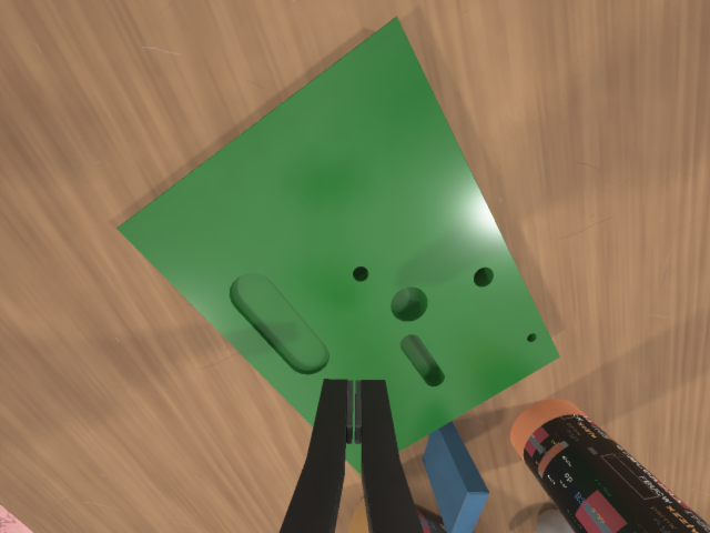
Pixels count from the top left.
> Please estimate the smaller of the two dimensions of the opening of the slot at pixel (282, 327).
2.5 cm
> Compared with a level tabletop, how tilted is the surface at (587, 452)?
90°
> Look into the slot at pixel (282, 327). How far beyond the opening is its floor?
0.4 cm
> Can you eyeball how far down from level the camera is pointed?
72°
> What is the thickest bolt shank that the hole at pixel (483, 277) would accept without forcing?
1.2 cm
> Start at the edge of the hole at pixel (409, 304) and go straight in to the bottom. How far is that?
1.1 cm
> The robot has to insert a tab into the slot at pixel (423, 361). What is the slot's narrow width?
1.3 cm
